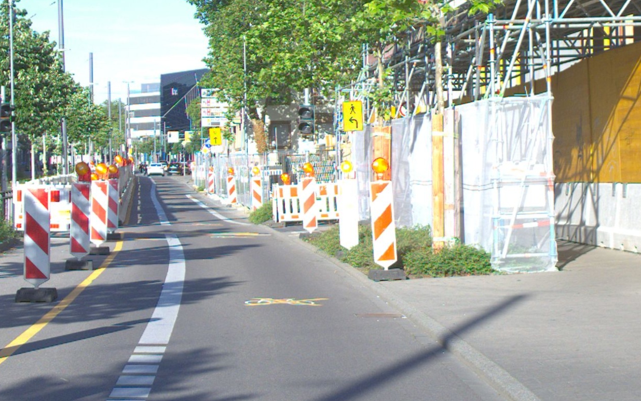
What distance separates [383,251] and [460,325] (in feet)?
31.6

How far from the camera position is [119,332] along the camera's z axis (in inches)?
624

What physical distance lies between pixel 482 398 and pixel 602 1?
1508 cm

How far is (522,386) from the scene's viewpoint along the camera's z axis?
1186 cm

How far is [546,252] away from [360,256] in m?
5.27

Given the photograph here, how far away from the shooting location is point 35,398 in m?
11.4

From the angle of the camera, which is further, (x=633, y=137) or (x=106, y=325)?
(x=633, y=137)

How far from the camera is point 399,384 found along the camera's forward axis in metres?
12.3

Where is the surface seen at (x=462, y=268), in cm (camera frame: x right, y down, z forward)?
(184, 88, 2312)

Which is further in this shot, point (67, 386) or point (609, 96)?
point (609, 96)

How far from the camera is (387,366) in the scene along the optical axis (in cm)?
1345

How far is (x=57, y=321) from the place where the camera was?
16.8 meters

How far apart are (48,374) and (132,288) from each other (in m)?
8.96

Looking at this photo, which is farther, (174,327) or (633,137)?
(633,137)

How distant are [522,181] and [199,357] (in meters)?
10.2

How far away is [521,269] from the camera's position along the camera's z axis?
23.0m

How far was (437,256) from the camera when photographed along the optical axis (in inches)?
923

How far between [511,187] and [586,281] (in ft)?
9.04

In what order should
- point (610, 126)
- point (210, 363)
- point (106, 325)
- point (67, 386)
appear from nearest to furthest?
point (67, 386)
point (210, 363)
point (106, 325)
point (610, 126)

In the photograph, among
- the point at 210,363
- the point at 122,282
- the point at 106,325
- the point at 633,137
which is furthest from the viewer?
the point at 633,137

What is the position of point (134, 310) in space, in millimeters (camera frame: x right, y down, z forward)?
(-1917, 1124, 18255)

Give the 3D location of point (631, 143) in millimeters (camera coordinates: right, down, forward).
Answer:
(4746, -868, 27283)

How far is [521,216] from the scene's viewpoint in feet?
75.5
